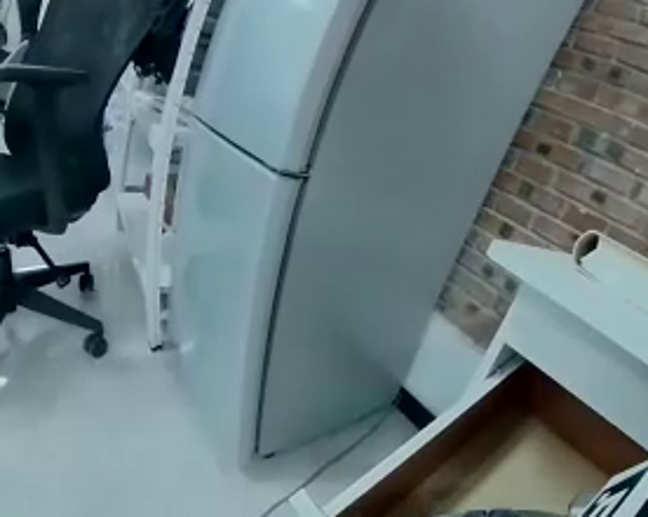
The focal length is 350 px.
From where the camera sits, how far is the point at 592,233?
0.285 meters

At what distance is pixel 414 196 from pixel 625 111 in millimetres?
537

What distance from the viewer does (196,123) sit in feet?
2.835

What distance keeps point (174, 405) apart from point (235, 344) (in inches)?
17.56

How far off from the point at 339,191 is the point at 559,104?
2.015 ft

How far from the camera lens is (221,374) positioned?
2.520 ft

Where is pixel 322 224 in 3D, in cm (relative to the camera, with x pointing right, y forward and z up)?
(-0.3, 63.7, 5.7)

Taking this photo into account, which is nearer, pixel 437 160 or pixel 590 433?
pixel 590 433

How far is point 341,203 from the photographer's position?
2.091ft

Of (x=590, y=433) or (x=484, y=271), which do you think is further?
(x=484, y=271)

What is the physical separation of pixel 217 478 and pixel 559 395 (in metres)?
0.808

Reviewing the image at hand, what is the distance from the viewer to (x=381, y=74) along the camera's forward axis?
550 millimetres

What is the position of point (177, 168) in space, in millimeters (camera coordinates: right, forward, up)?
(-377, 977, 232)

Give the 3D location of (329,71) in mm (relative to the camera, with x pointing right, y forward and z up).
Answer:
(-6, 510, 260)

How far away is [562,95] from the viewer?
743 mm

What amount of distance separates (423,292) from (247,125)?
56.4cm

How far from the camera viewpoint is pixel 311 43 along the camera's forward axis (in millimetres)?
497

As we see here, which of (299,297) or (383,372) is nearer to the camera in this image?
(299,297)

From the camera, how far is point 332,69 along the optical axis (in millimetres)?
511

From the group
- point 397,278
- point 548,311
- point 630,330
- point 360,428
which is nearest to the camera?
point 630,330

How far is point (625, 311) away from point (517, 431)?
0.211m

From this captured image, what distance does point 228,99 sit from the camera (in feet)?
2.335

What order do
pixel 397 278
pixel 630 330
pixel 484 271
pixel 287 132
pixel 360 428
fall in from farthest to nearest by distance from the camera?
1. pixel 360 428
2. pixel 484 271
3. pixel 397 278
4. pixel 287 132
5. pixel 630 330
